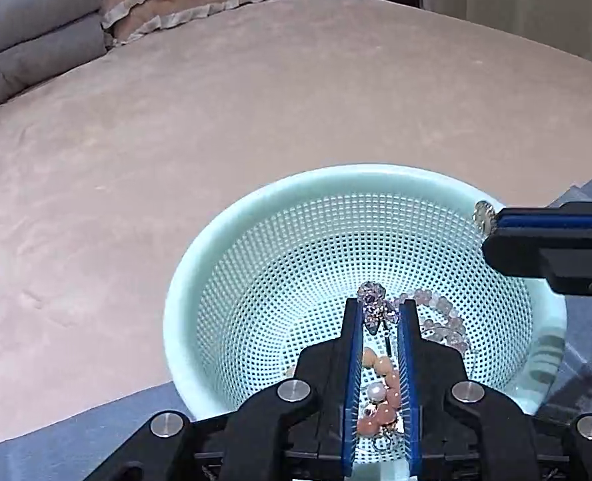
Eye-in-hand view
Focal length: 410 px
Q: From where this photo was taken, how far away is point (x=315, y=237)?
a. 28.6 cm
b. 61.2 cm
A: a
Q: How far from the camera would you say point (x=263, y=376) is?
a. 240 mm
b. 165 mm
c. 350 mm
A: a
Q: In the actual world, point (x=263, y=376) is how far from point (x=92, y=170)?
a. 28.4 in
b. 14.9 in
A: b
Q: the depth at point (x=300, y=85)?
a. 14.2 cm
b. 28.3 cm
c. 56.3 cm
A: c
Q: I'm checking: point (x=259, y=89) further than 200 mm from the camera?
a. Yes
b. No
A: a
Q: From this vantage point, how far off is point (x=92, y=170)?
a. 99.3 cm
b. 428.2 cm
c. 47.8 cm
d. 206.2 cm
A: c
